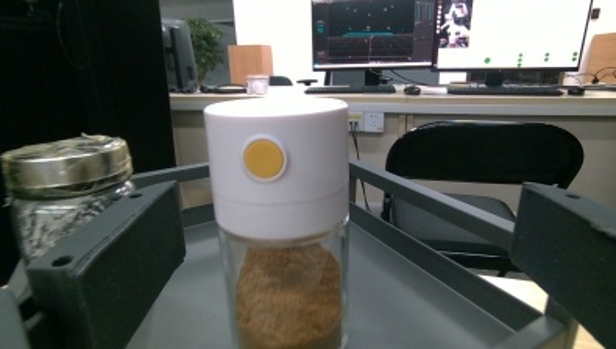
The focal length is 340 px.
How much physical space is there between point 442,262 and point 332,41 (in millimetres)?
1684

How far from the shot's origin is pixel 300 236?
0.146 meters

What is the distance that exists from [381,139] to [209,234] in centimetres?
126.5

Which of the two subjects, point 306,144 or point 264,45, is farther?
point 264,45

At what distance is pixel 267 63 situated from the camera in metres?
4.129

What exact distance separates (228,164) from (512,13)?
1737 millimetres

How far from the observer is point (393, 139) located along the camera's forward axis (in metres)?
1.488

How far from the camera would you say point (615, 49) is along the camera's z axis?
3.158 meters

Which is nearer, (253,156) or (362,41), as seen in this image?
(253,156)

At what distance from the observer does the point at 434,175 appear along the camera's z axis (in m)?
0.876

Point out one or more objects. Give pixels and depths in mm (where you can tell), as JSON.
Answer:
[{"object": "raised rail", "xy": [431, 195]}, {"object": "metal-lidded jar", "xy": [63, 184], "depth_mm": 185}]

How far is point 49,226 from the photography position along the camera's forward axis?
18.9 cm

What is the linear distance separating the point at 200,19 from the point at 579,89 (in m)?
4.087

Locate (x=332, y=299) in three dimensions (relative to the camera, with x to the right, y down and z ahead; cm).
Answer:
(1.2, 6.2, 16.7)

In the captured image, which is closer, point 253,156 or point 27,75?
point 253,156

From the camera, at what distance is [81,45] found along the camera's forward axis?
1.287 metres

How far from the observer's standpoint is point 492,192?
53.68 inches

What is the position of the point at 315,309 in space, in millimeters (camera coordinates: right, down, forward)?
(4, 64, 160)
